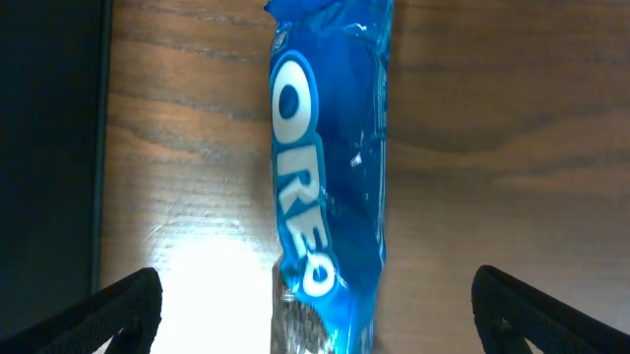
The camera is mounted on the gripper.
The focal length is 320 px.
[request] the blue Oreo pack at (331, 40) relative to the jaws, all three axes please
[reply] Approximately 0.6 centimetres to the right, 6.8 centimetres up and 4.0 centimetres forward.
